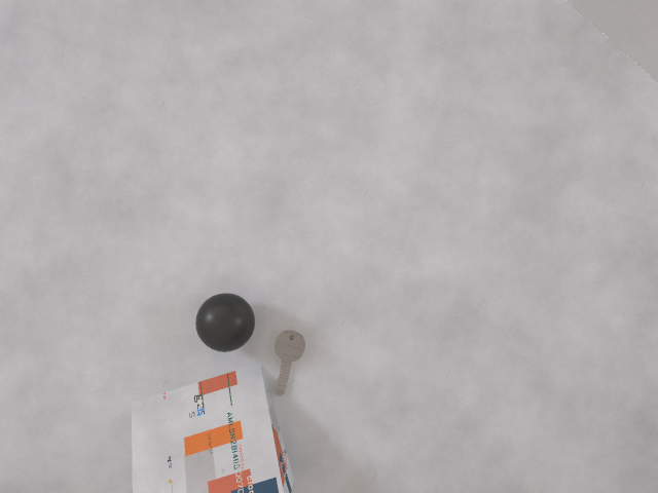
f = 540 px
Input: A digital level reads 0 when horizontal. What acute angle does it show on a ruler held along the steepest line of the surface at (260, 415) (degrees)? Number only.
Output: 35
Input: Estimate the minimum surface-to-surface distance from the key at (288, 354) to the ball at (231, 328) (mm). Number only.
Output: 21
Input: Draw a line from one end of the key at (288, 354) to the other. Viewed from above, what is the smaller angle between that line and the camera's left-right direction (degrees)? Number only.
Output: 77
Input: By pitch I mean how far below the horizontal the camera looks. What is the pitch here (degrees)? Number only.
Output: 87
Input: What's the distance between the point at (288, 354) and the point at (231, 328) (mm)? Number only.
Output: 58
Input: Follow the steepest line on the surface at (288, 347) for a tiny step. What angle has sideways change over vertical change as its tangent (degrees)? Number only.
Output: 90
